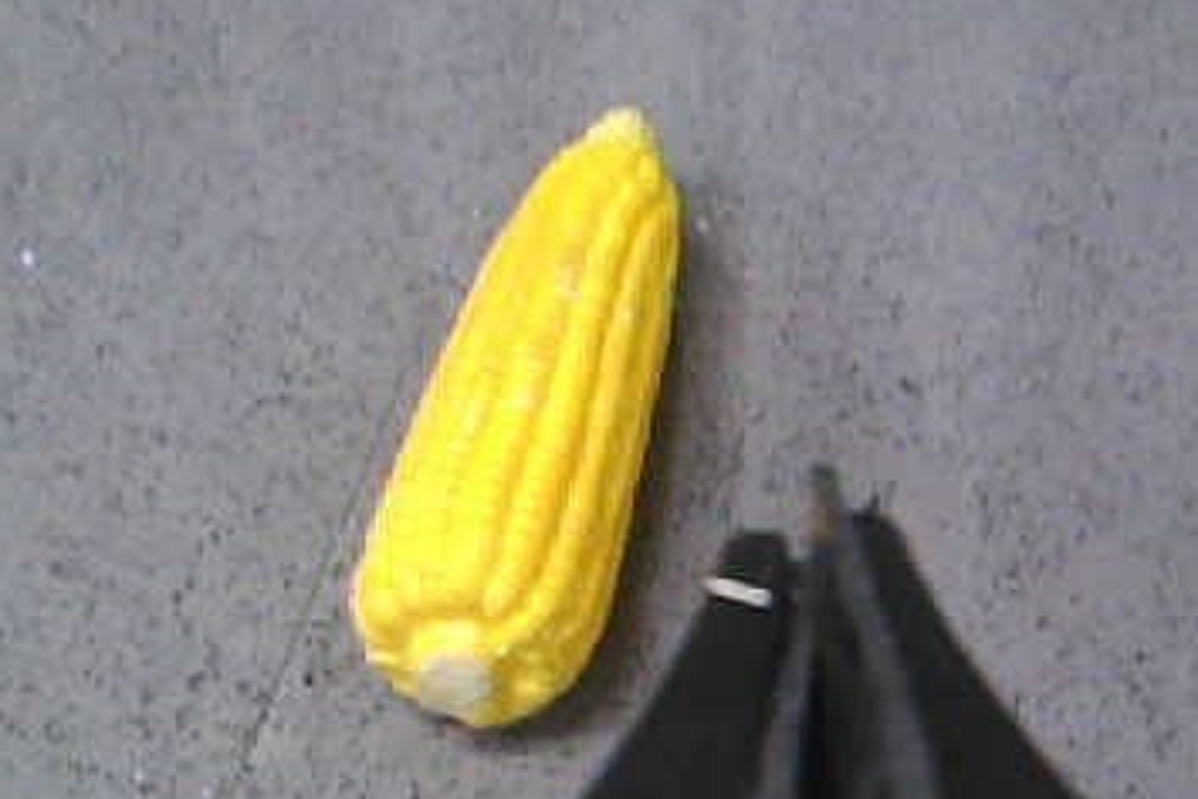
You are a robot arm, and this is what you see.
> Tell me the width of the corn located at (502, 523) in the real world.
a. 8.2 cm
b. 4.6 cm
b
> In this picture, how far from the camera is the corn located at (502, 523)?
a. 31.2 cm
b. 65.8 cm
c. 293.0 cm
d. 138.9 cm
a
